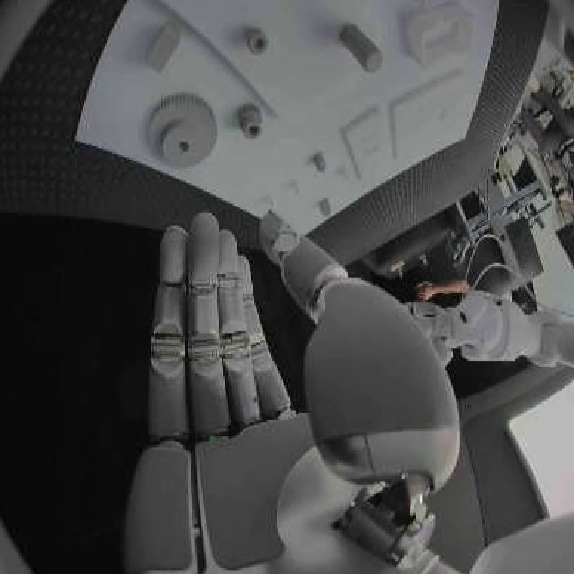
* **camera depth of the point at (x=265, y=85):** 0.124 m.
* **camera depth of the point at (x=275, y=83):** 0.126 m.
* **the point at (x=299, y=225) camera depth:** 0.373 m.
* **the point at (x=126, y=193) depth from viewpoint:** 0.163 m.
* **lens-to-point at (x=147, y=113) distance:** 0.112 m.
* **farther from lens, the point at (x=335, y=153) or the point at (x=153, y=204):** The point at (x=335, y=153).
